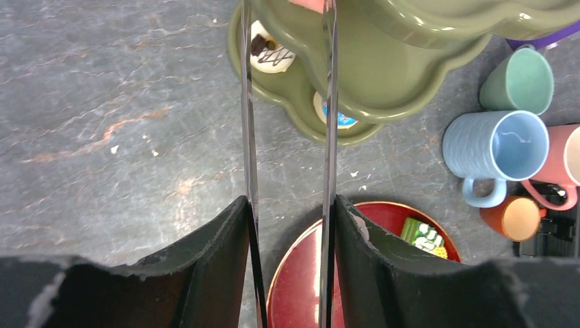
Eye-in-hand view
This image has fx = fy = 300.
Prompt: Which direction, right or left, in the camera's frame, would you tell someone to slide the orange cup @ (512, 218) so it sits level with the gripper side to side? Answer in JSON.
Response: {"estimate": "left"}

Prompt: If the camera swivels sideways, in which direction, right or left, is the blue mug @ (514, 133) lost before it is ever centred? Answer in JSON.
Response: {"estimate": "left"}

